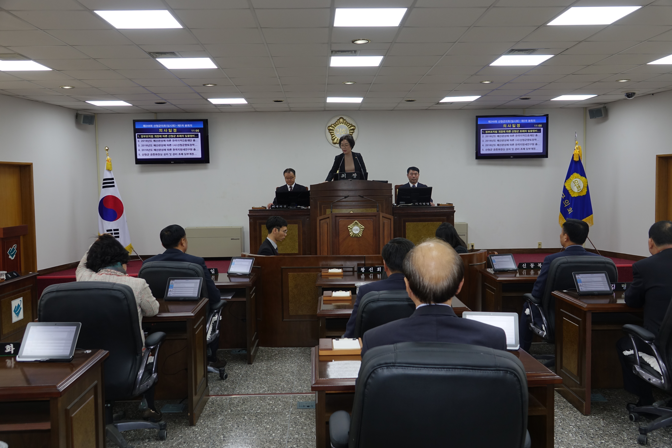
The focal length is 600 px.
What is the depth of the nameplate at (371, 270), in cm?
571.0
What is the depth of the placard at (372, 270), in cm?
571.0
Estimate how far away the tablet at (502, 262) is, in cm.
576.7
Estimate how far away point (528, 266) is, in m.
5.823
